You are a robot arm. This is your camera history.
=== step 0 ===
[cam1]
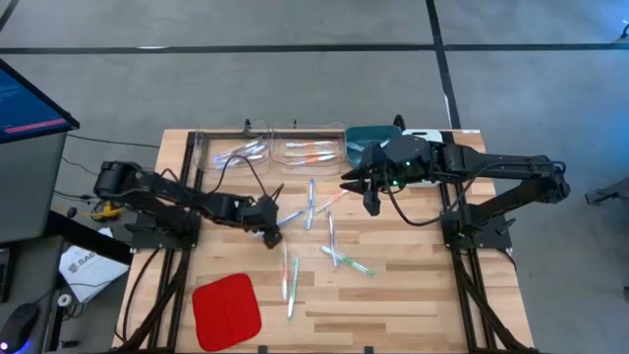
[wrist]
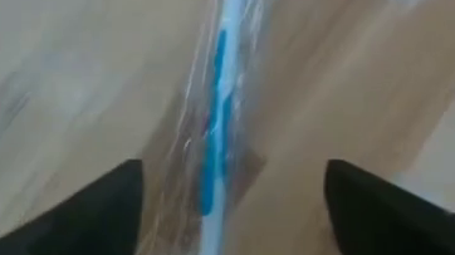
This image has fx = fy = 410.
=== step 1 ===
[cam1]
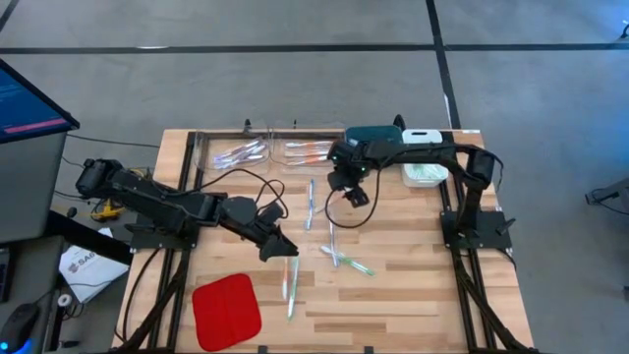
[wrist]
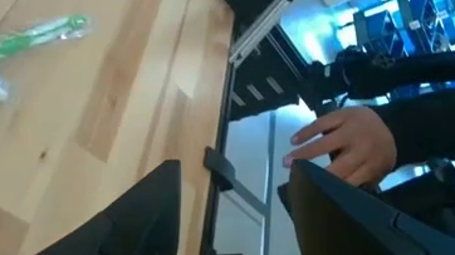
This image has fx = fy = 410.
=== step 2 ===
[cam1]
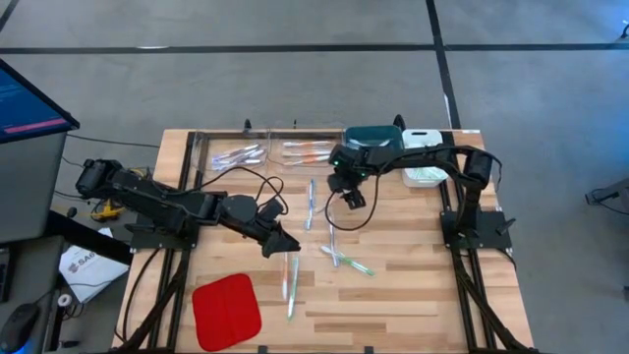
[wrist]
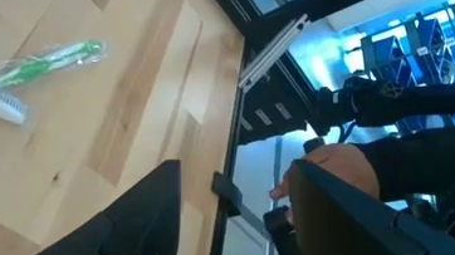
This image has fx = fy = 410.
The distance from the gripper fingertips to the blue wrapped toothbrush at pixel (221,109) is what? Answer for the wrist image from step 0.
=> Approx. 1.6 inches
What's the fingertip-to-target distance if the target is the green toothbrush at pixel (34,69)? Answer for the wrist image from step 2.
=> Approx. 10.3 inches
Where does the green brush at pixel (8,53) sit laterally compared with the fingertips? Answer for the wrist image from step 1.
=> Left by 6.3 inches
